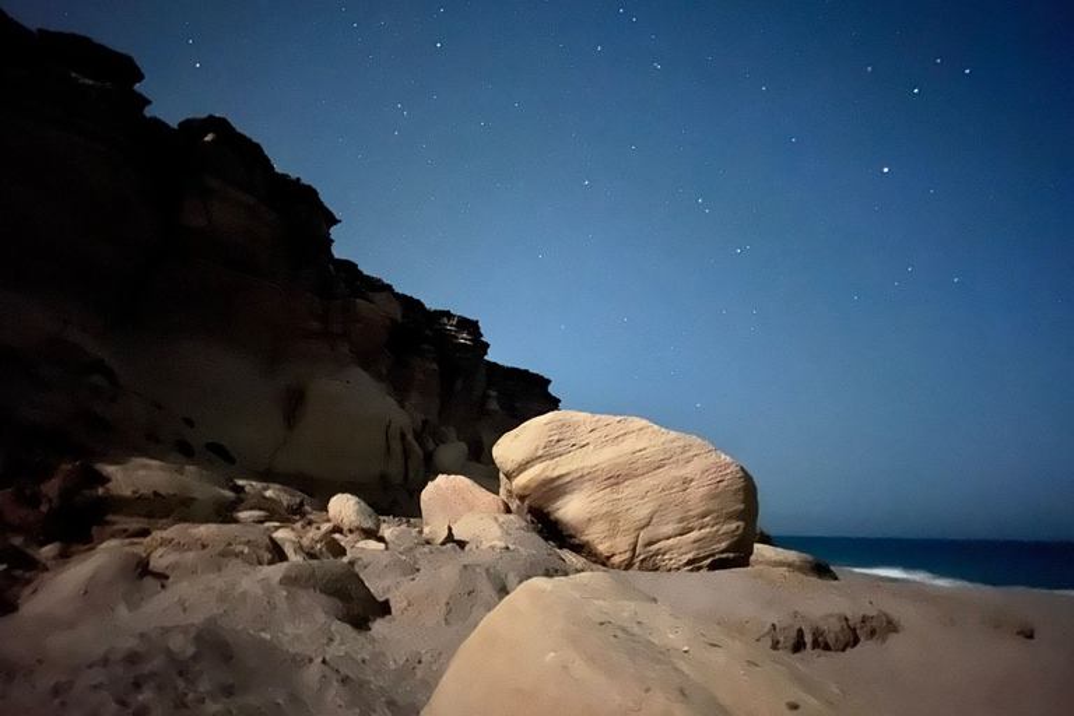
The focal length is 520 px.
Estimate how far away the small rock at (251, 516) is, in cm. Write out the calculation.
Edge pixels: (233, 516), (269, 516)
Actual size ~ 33.0 cm
Size in the image = 269 - 233 = 36 px
Depth = focal length * actual size / size in the image = 520 * 33.0 / 36 = 476.7 cm
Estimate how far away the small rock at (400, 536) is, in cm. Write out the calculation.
Edge pixels: (384, 539), (420, 536)
Actual size ~ 34.2 cm
Size in the image = sqrt((420 - 384)**2 + (539 - 536)**2) = 36 px
Depth = focal length * actual size / size in the image = 520 * 34.2 / 36 = 494.0 cm
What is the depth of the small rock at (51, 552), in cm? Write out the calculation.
Edge pixels: (38, 556), (67, 547)
Actual size ~ 18.4 cm
Size in the image = sqrt((67 - 38)**2 + (556 - 547)**2) = 30 px
Depth = focal length * actual size / size in the image = 520 * 18.4 / 30 = 318.9 cm
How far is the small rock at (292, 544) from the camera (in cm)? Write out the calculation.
Edge pixels: (278, 527), (301, 561)
Actual size ~ 29.9 cm
Size in the image = sqrt((301 - 278)**2 + (561 - 527)**2) = 41 px
Depth = focal length * actual size / size in the image = 520 * 29.9 / 41 = 379.2 cm
